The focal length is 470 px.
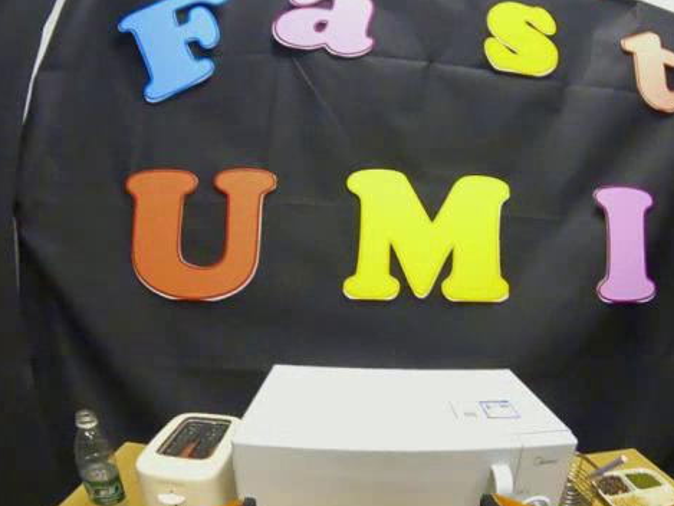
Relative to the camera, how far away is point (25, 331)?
785 millimetres

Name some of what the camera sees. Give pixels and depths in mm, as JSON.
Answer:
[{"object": "toaster", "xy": [186, 467], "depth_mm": 497}]

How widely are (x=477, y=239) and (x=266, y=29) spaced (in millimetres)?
689

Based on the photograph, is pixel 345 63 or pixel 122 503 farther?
pixel 345 63

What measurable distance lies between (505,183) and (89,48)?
3.220 ft

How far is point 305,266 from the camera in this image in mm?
898

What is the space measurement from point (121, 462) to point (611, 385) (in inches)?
41.94

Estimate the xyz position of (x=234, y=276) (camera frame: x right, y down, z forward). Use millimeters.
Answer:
(-200, 50, 879)

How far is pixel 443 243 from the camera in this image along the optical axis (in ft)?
2.997

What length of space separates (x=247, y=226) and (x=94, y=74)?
53.6cm

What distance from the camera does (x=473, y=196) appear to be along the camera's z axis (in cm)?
91.5

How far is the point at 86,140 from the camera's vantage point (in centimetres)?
83.3

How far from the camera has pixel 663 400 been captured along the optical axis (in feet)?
2.800

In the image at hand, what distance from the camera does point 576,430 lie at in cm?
87.5

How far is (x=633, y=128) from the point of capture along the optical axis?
89.2cm

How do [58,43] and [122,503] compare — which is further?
[58,43]

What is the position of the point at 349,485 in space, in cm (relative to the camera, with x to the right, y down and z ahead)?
(1.0, 28.2, 43.6)

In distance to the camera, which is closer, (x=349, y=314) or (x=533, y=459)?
(x=533, y=459)
